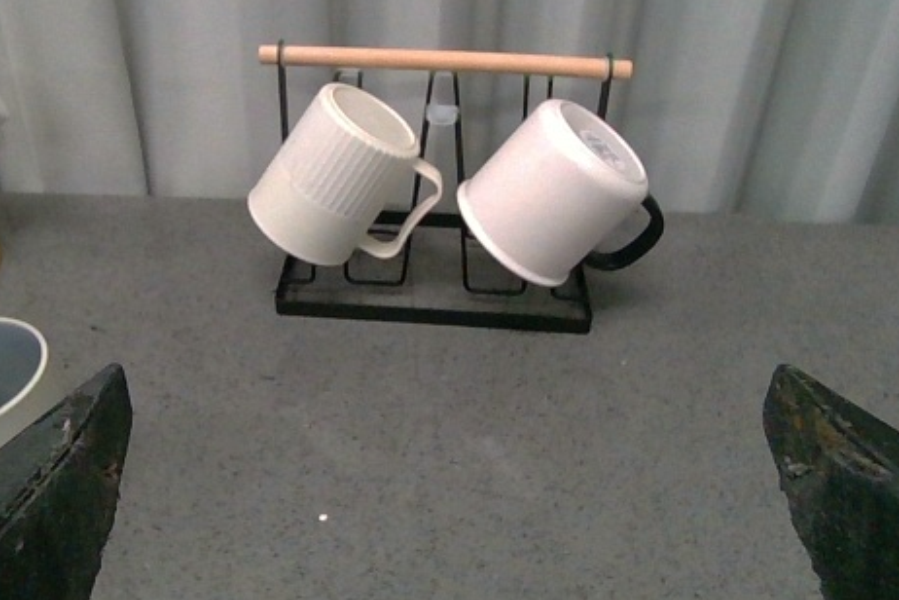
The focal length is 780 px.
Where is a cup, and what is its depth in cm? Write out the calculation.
Pixel: (318, 201)
Endpoints: (298, 258), (400, 115)
Size in the image = sqrt((400 - 298)**2 + (258 - 115)**2) = 176 px
True size ~ 11.6 cm
Distance = focal length * true size / size in the image = 780 * 11.6 / 176 = 51.4 cm
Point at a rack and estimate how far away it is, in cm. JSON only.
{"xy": [442, 281], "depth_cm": 59.4}
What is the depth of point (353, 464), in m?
0.445
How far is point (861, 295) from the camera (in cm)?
58.6
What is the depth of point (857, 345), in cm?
53.3
